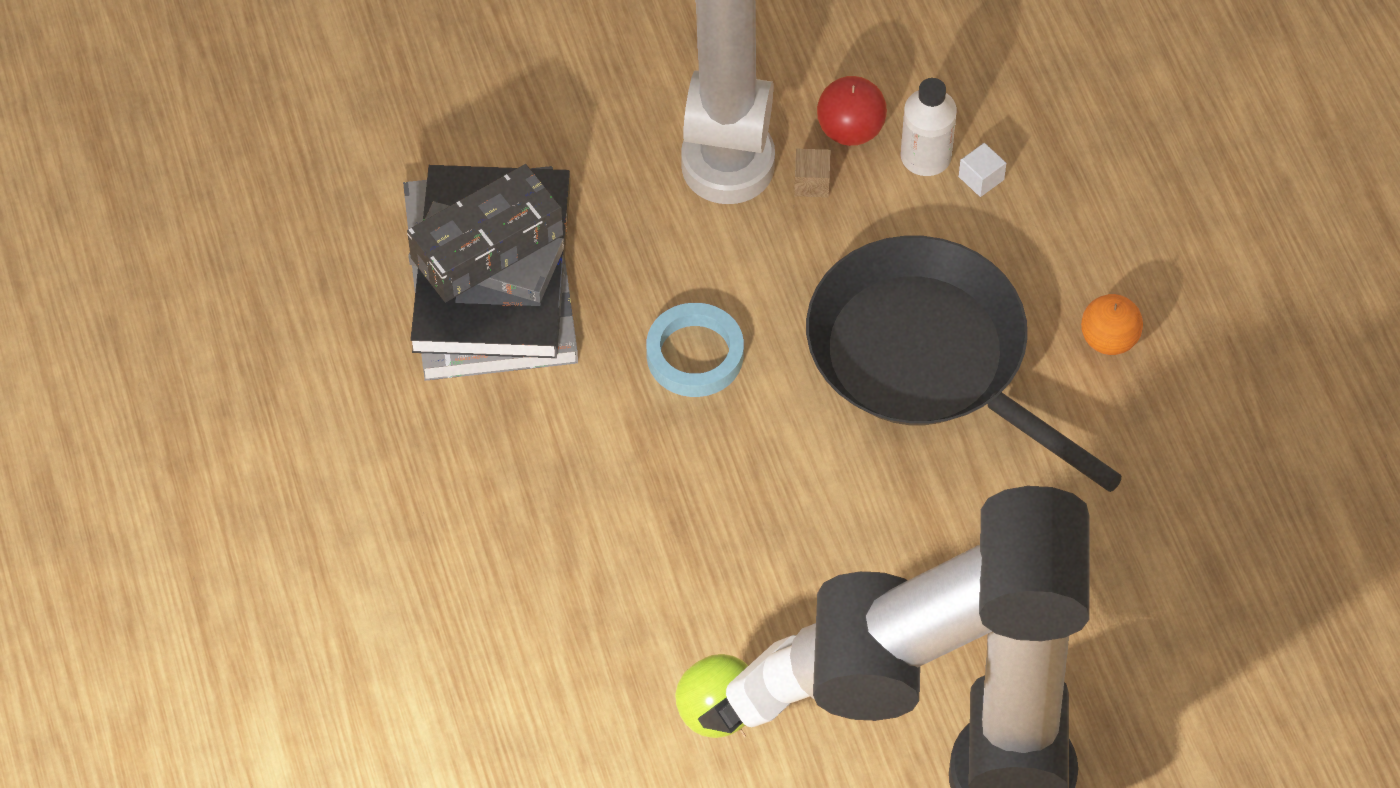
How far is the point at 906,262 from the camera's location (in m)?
3.782

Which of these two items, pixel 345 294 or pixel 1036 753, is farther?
pixel 345 294

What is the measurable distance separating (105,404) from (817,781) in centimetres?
88.3

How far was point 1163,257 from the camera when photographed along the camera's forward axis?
380.7 cm

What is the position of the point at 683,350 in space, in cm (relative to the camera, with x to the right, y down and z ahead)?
(-1.8, -4.8, 374.6)

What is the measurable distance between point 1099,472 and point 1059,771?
0.375 m

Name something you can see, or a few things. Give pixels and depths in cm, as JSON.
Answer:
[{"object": "cube", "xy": [982, 169], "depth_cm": 382.4}, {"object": "box", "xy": [485, 232], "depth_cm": 367.0}]

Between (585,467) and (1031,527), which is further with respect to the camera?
(585,467)

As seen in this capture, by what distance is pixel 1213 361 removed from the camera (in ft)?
12.263

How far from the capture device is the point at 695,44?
395.8 cm

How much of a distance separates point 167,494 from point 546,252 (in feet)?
1.586

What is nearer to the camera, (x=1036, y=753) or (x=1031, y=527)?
(x=1031, y=527)

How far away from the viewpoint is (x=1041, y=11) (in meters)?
3.982

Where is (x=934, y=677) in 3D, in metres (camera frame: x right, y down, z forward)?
(0.242, 0.293, 3.542)

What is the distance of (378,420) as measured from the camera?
3700 millimetres

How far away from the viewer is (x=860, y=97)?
12.570 feet

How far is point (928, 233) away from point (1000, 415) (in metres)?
0.266

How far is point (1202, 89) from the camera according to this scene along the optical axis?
3.925 metres
